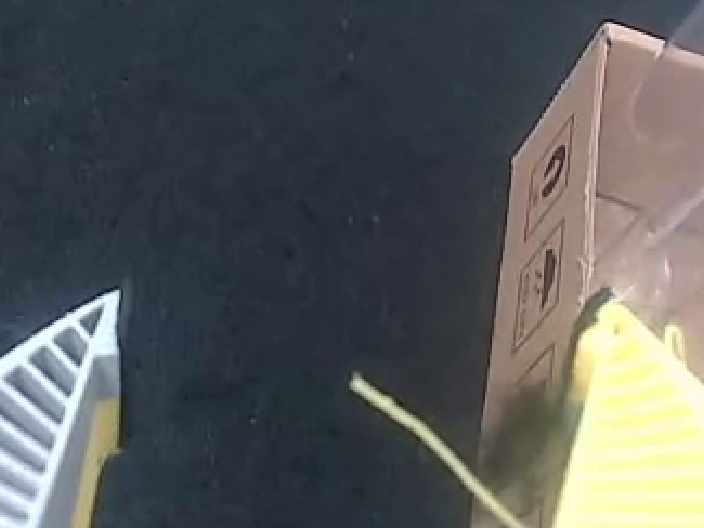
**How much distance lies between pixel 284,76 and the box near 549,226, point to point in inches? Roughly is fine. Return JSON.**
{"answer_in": 3}

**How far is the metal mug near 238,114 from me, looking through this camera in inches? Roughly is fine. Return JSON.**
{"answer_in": null}

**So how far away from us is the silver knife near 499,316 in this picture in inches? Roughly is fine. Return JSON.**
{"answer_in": null}

